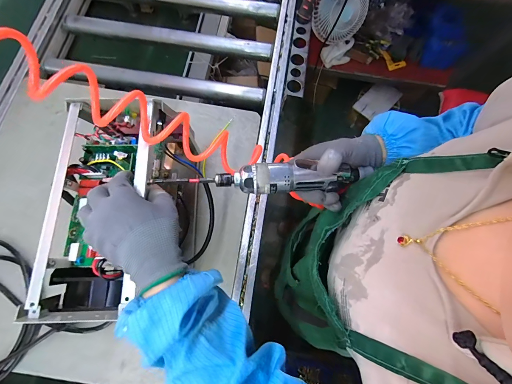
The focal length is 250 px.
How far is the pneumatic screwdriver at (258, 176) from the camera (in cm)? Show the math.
Opposite edges: (152, 180), (358, 180)
Physical size across the line of sight ≈ 26.5 cm
Size in the image = 358 - 152 = 206 px
Depth = focal length · physical size / size in the image = 250 · 26.5 / 206 = 32.2 cm
